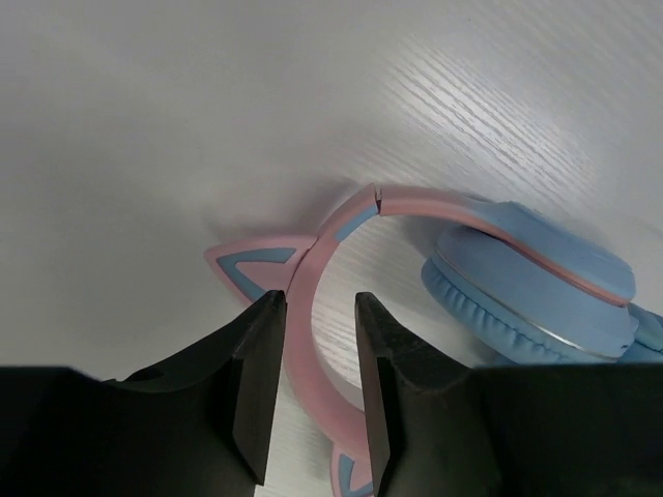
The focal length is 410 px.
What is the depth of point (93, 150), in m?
0.185
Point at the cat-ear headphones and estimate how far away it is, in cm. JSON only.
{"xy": [540, 292], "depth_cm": 15.2}
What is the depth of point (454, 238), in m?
0.173
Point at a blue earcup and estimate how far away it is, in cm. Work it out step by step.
Location: (532, 316)
Edge pixels: (501, 353), (545, 271)
Size in pixels = sqrt((545 - 501)^2 + (353 - 271)^2) = 93 px
True size: about 3.6 cm
Distance from the camera = focal length * true size / size in pixels = 410 * 3.6 / 93 = 15.9 cm
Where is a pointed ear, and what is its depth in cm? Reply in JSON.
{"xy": [254, 266], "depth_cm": 18.5}
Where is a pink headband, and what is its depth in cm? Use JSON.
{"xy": [295, 274], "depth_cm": 18.7}
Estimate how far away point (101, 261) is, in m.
0.201
